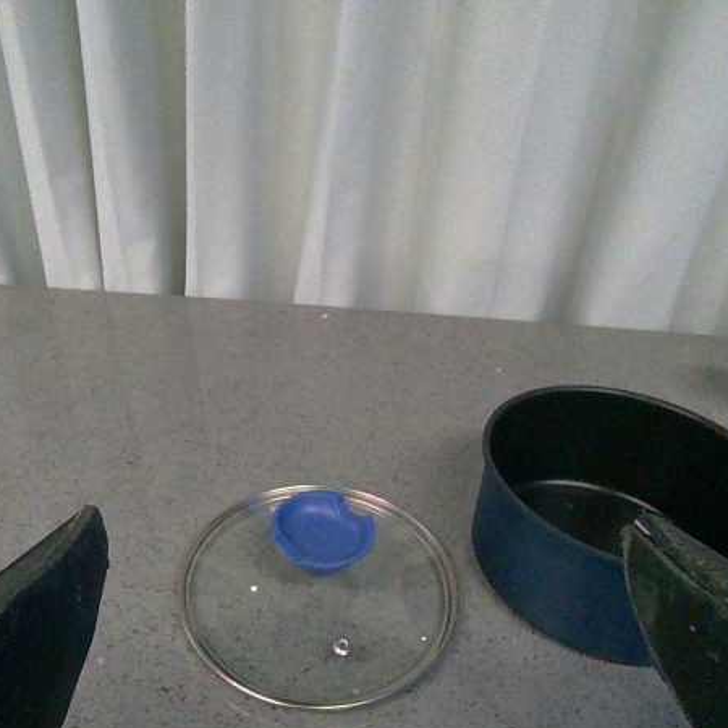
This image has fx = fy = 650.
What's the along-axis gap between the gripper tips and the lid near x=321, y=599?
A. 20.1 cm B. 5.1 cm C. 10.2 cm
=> A
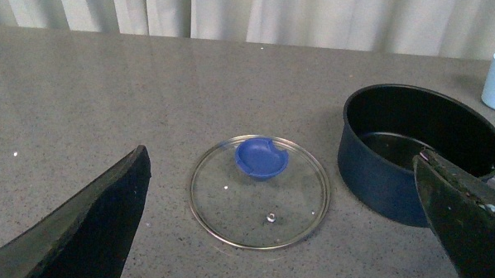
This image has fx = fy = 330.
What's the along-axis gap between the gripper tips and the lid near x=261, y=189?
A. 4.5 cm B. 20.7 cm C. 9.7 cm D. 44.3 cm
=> B
